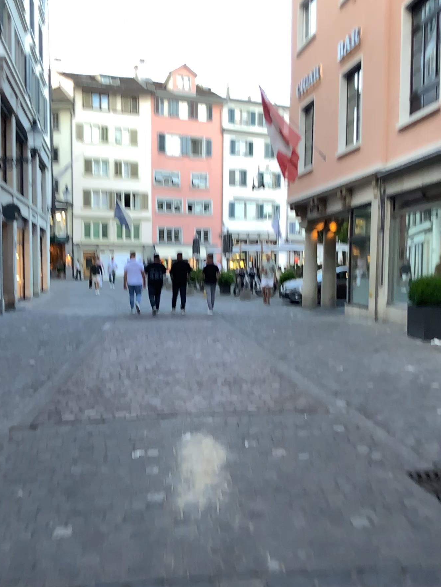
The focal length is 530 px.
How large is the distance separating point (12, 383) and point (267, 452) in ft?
8.66

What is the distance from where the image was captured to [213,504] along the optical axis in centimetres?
275

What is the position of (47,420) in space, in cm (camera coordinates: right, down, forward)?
(-130, 96, 394)

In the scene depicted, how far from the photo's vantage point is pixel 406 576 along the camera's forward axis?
2.04 meters

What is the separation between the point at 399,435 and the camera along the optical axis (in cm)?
365

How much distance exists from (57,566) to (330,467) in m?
1.74

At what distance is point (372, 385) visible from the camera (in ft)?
15.6

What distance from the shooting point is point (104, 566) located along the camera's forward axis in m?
2.17

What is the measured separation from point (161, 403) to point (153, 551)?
2.05m

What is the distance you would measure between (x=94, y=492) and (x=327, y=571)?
134 centimetres

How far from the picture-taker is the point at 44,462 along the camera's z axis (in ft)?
10.4

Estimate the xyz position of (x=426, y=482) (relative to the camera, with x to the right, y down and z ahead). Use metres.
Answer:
(1.16, 1.07, 2.97)

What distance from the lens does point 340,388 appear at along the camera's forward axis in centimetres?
470

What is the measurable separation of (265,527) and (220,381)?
2.38m

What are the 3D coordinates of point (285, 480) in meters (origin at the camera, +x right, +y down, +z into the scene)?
(0.39, 1.11, 3.13)

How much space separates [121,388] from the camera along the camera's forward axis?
4652 mm

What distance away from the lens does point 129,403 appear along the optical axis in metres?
4.30

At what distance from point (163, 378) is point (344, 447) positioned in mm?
1985
